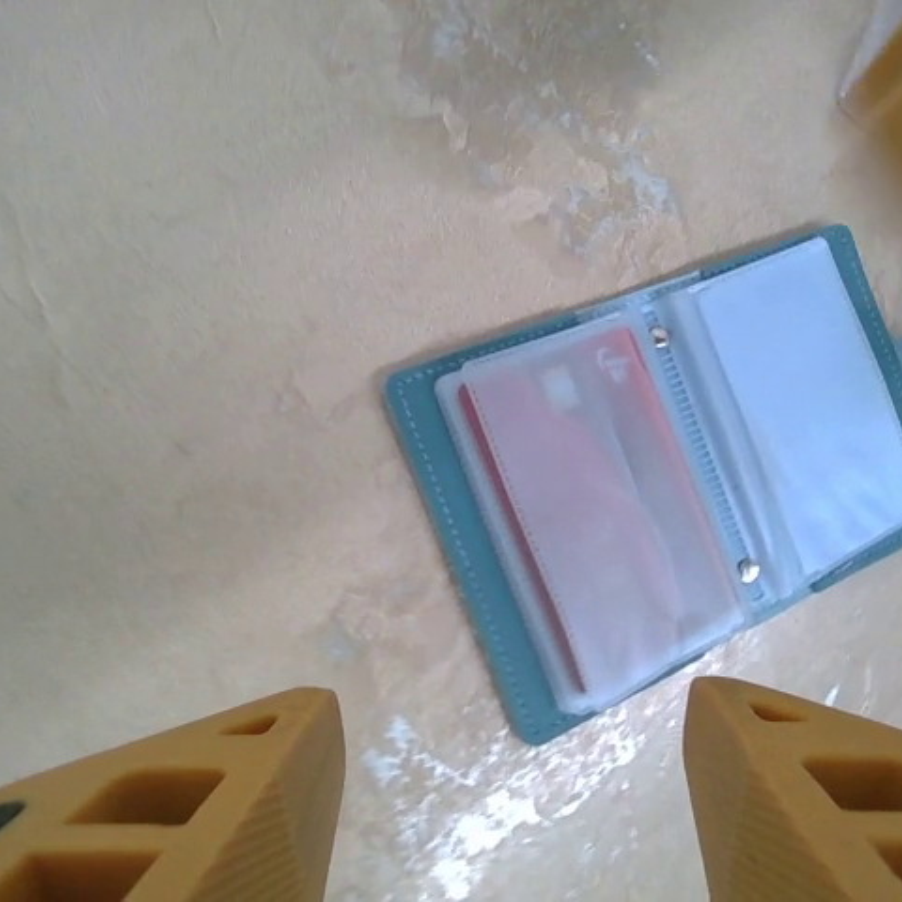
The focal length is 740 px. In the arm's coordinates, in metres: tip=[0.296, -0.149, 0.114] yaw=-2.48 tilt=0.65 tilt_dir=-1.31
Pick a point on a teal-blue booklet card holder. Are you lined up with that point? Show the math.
Teal-blue booklet card holder: at (666, 461)
Spot straight below the gripper: (397, 631)
Offset right in the picture ≈ 0.075 m
Offset up in the picture ≈ 0.046 m
Picture right, in the arm's axes = (cos(yaw), sin(yaw)) = (cos(-2.48), sin(-2.48)) = (-0.789, -0.614)
Picture up, in the arm's axes = (-sin(yaw), cos(yaw)) = (0.614, -0.789)
Move = offset right * picture right + offset up * picture up = 0.075 * (-0.789, -0.614) + 0.046 * (0.614, -0.789) = (-0.031, -0.082) m
Target = tip + move = (0.296, -0.149) + (-0.031, -0.082) = (0.265, -0.231) m
Distance to move = sqrt((-0.031)^2 + (-0.082)^2) = 0.088 m
Lined up (within 0.02 m)? 0.088 >= 0.02, so no
